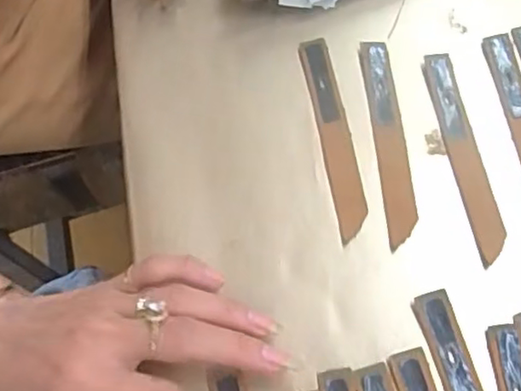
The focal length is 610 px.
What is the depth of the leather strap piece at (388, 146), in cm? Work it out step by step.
Opposite edges: (372, 42), (405, 241)
Real size ≈ 11.1 cm
Apparent size = √((405 − 372)² + (241 − 42)²) = 202 px
Depth = focal length × real size / apparent size = 610 × 11.1 / 202 = 33.5 cm
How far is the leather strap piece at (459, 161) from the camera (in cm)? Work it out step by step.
Opposite edges: (432, 54), (496, 256)
Real size ≈ 11.6 cm
Apparent size = √((496 − 432)² + (256 − 54)²) = 212 px
Depth = focal length × real size / apparent size = 610 × 11.6 / 212 = 33.4 cm
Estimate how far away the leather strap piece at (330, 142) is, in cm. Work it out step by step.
Opposite edges: (312, 40), (356, 235)
Real size ≈ 11.1 cm
Apparent size = √((356 − 312)² + (235 − 40)²) = 200 px
Depth = focal length × real size / apparent size = 610 × 11.1 / 200 = 33.9 cm
